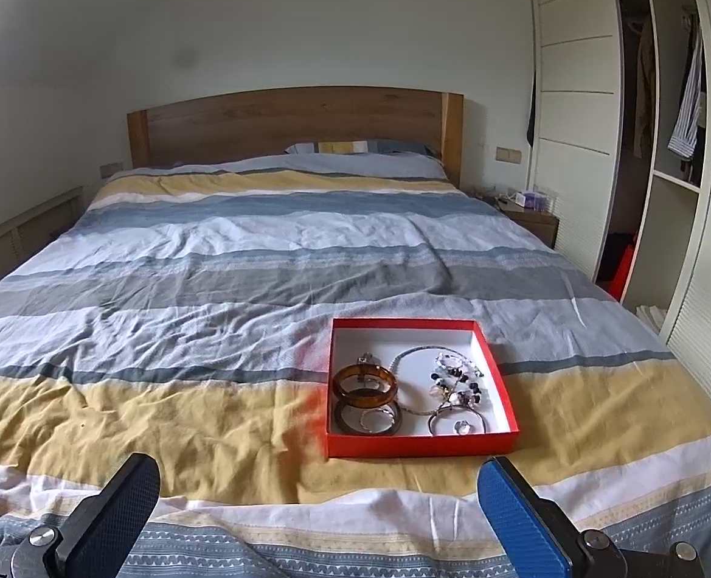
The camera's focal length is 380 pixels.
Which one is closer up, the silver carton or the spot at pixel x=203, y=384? No silver carton in this image
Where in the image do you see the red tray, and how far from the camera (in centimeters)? x=416, y=441, 34.0 cm
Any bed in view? Yes
